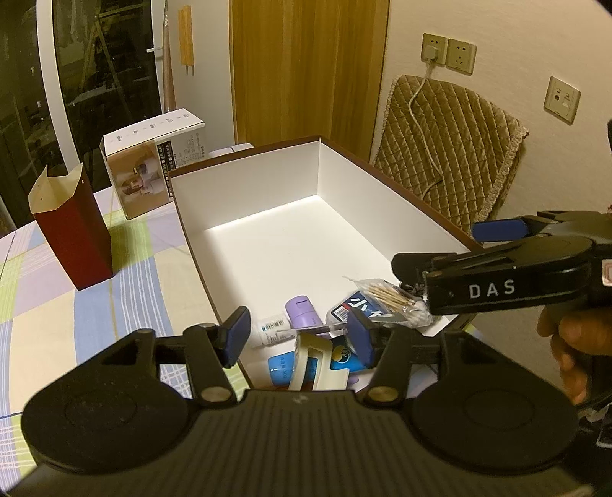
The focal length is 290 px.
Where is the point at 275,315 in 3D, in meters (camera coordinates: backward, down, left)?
(-0.317, 0.083, 0.027)

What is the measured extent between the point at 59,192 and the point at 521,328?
1.131 m

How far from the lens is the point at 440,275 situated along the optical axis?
4.47 inches

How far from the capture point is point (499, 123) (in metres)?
0.496

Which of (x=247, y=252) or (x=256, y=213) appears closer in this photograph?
(x=247, y=252)

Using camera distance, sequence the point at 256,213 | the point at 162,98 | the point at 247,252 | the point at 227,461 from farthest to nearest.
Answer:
the point at 162,98
the point at 256,213
the point at 247,252
the point at 227,461

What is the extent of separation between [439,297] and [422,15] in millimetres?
857

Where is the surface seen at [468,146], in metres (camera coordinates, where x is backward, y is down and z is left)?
(-0.594, -0.241, -0.422)

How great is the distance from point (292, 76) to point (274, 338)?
63.1 cm

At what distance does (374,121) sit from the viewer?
90.5cm

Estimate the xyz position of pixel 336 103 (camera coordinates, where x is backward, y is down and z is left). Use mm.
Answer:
(-774, -413, -111)

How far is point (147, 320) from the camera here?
311 millimetres

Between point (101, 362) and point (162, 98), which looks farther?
point (162, 98)

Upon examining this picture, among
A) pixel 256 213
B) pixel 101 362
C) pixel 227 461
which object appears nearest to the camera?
pixel 227 461

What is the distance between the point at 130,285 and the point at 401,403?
0.394 m

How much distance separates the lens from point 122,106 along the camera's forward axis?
133.5 cm

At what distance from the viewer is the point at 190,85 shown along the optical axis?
0.873m

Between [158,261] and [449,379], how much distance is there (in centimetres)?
40.7

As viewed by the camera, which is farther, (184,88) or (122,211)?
(184,88)

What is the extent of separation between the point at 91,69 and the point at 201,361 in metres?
1.850

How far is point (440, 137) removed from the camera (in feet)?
2.153

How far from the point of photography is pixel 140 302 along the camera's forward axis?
330mm

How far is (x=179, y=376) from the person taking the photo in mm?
264
